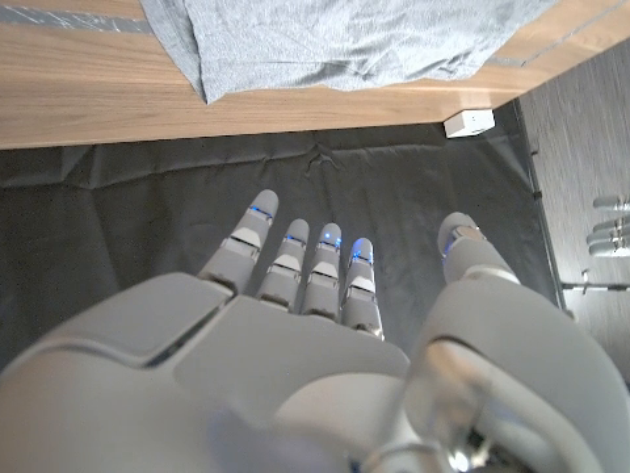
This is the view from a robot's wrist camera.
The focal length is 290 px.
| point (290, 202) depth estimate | 61.1 cm |
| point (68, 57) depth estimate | 31.4 cm |
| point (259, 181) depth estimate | 59.4 cm |
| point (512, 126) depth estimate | 97.6 cm |
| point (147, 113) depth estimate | 44.6 cm |
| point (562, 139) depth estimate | 159.9 cm |
